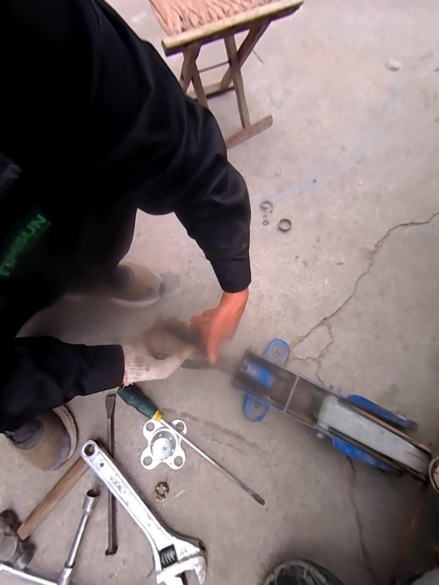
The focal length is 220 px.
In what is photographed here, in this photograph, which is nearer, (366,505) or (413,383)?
(366,505)

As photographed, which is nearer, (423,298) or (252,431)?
(252,431)

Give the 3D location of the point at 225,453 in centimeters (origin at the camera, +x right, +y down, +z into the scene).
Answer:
(1.4, 37.3, 51.3)

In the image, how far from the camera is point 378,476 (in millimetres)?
504

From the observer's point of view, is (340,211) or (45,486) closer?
(45,486)

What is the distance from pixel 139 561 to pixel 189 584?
111mm

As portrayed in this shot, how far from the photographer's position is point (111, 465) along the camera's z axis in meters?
0.48

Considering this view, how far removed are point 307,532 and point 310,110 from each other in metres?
1.16

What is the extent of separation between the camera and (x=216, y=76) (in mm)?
737

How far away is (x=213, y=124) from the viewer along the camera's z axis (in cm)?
28.5

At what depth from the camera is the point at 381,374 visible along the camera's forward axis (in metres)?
0.56

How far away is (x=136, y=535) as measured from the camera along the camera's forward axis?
0.47 m

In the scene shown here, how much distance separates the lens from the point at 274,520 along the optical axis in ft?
1.58

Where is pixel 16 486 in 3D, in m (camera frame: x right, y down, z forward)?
(-0.453, 0.430, 0.492)

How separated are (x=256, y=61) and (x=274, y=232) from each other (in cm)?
72.4

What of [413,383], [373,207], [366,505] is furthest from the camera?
[373,207]

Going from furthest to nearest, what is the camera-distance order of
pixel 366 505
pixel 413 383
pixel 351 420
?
pixel 413 383 → pixel 366 505 → pixel 351 420

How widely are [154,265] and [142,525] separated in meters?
0.58

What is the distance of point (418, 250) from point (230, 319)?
0.62m

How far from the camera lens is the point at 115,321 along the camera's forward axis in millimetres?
583

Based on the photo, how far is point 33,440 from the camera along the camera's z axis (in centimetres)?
46.2

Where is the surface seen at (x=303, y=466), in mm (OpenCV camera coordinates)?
(192, 398, 508)

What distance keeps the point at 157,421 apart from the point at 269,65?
1232 mm
